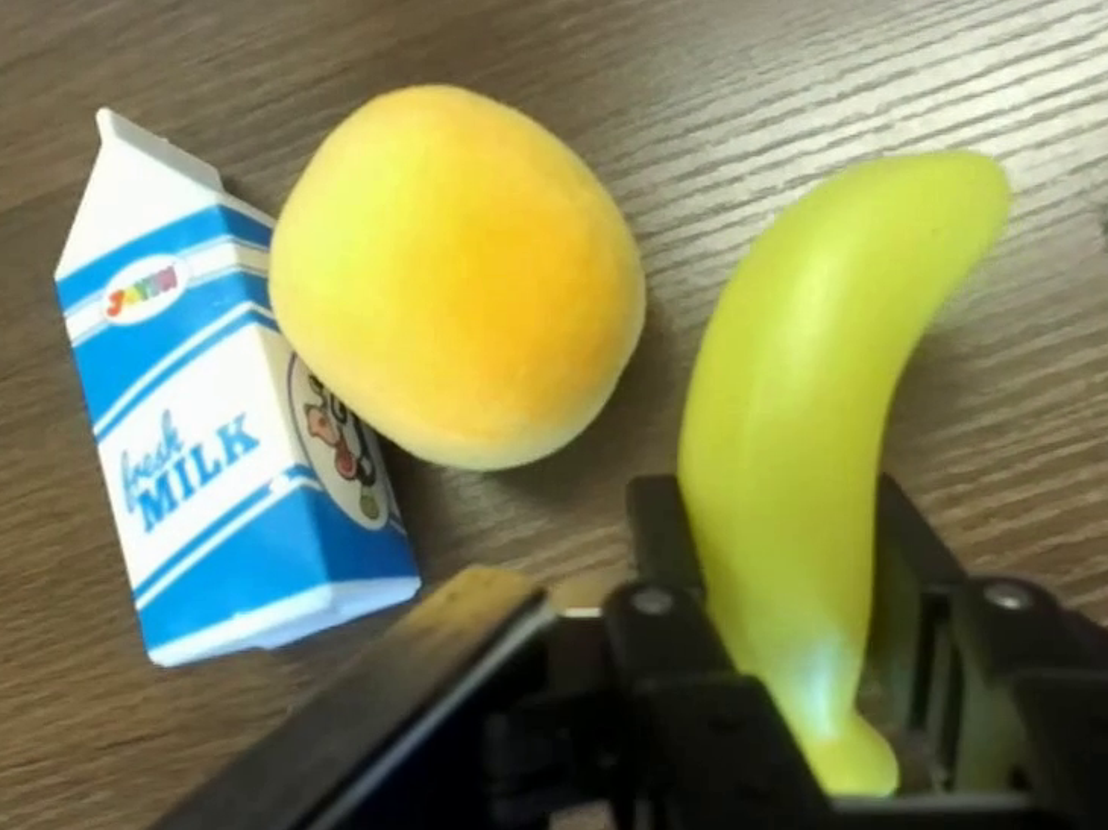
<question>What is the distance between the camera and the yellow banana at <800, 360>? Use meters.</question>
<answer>In camera coordinates, the yellow banana at <800, 360> has a depth of 0.160 m.</answer>
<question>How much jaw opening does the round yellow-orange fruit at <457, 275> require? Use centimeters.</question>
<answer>The physical width of the round yellow-orange fruit at <457, 275> comes out to 6.5 cm.</answer>
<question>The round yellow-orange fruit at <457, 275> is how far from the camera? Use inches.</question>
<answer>From where the picture was taken, the round yellow-orange fruit at <457, 275> is about 6.9 in away.</answer>
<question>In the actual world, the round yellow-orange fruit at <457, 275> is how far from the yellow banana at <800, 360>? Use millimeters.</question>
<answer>The vector from the round yellow-orange fruit at <457, 275> to the yellow banana at <800, 360> has a length of 55 mm.</answer>
